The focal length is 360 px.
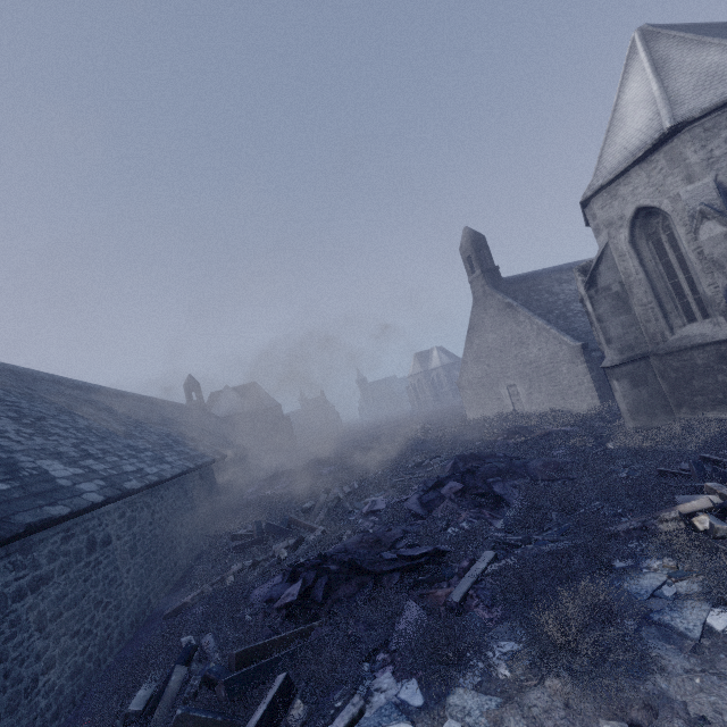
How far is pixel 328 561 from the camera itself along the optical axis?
6684 mm

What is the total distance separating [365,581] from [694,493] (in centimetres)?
551

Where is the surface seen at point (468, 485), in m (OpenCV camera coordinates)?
(2.77, 3.22, 9.57)

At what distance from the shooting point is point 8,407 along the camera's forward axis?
9836 millimetres

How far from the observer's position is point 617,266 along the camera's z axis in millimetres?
11188

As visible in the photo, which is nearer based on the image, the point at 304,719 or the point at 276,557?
the point at 304,719

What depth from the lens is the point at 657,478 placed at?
6.53 metres

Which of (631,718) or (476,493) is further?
(476,493)

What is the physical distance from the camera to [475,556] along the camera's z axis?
20.3ft

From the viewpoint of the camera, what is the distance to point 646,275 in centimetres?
1062

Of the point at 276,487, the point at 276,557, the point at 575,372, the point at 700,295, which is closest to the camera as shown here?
the point at 276,557

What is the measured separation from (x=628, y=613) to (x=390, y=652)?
2826 mm

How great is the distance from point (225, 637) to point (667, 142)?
14.4 m

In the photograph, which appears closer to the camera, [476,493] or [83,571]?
[83,571]

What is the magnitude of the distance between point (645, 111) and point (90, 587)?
17.4 metres

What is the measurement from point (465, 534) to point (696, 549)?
3.49 metres

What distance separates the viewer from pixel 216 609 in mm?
6543

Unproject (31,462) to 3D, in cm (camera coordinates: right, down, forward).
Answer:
(-671, 201, 734)

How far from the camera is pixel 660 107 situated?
971 centimetres

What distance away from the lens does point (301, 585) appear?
5.96 meters

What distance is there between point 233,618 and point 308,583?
1.34 m

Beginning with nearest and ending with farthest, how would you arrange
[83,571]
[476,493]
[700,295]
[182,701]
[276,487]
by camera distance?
[182,701], [83,571], [476,493], [700,295], [276,487]

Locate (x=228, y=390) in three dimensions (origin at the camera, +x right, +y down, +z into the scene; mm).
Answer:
(-19453, 3858, 52531)
